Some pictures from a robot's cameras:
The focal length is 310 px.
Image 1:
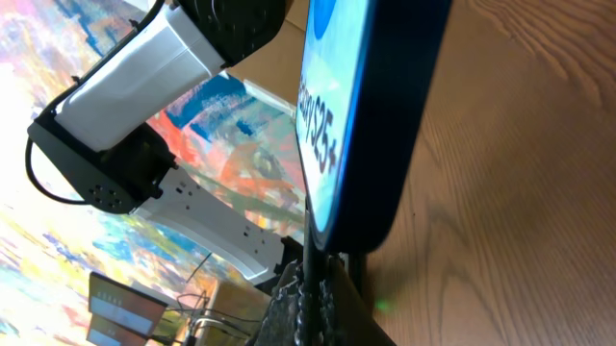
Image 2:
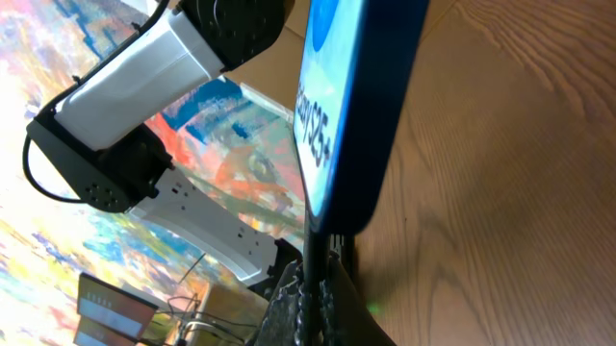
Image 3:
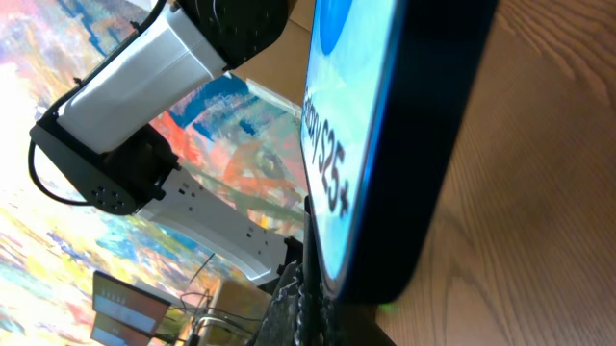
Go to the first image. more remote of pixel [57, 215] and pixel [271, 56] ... Pixel [57, 215]
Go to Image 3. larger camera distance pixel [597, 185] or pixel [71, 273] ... Pixel [71, 273]
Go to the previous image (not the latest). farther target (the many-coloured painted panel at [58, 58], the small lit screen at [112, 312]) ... The small lit screen
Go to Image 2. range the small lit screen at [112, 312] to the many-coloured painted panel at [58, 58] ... 43.5 inches
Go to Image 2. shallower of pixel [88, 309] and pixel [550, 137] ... Pixel [550, 137]
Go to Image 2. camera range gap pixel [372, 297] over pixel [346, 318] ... 15.9 inches
